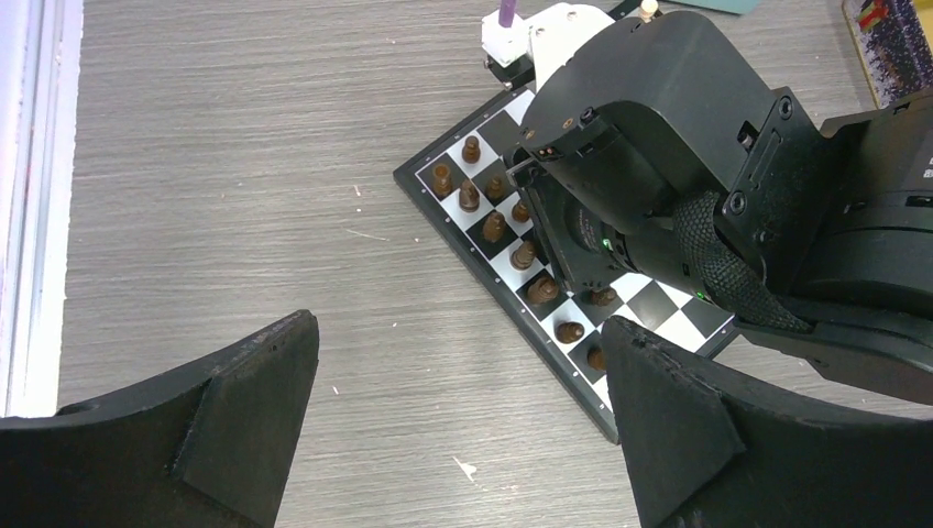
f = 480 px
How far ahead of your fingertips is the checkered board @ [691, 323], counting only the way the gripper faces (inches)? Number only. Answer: 5.0
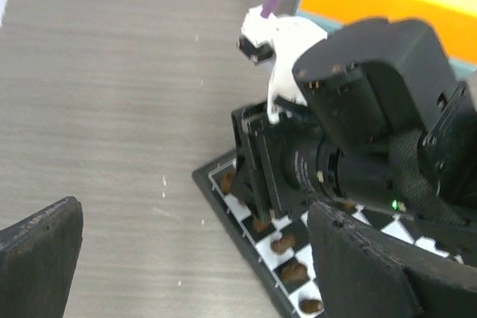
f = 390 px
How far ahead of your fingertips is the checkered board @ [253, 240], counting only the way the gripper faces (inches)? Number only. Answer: 5.1
